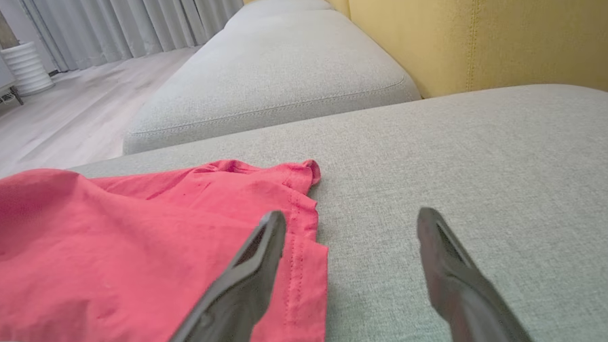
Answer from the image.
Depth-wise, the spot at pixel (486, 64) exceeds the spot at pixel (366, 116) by 0.119 metres.
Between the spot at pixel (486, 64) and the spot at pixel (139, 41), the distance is 3.656 metres.
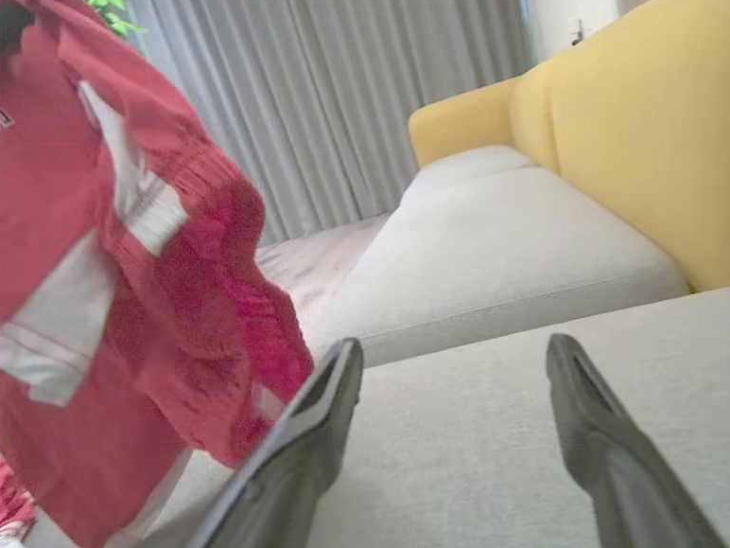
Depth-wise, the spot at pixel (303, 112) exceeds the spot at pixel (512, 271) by 3.047 metres.
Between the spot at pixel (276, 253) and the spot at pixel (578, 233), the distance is 2.997 metres.
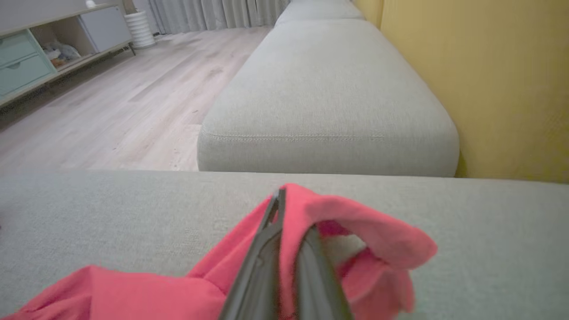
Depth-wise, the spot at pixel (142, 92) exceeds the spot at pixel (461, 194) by 1.299 metres.
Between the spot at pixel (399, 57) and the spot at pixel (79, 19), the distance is 2.536 metres.
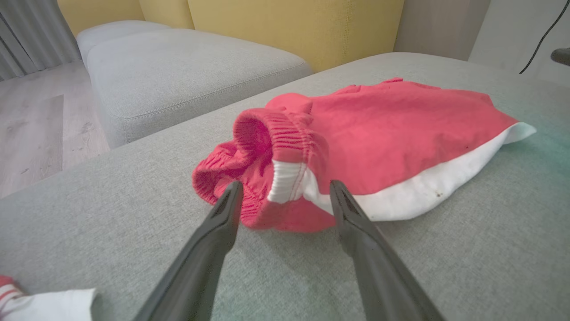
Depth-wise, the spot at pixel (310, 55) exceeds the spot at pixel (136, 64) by 0.107 metres.
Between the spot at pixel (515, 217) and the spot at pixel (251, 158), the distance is 0.206 metres.
